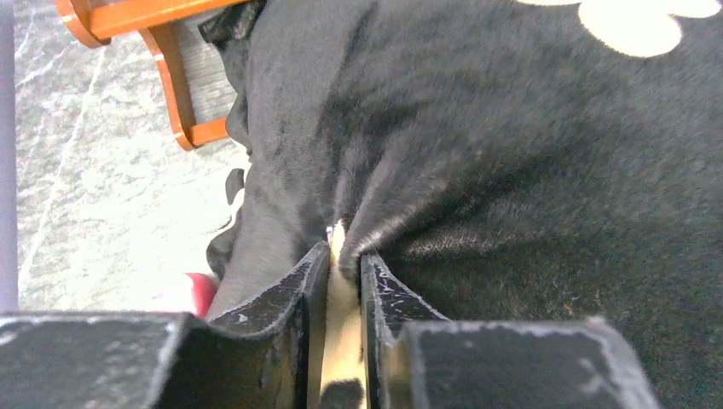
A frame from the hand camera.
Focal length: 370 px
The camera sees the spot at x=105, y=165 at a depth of 42 centimeters.
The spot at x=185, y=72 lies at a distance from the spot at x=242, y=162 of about 13 centimeters.
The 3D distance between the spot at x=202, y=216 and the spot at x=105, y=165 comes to 13 centimeters.
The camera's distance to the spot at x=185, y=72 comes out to 42 centimeters.
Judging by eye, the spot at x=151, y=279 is 39 centimeters from the camera.
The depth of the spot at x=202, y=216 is 40 centimeters.
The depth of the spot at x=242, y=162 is 41 centimeters.
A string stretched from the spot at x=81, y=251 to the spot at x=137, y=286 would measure 8 centimeters.
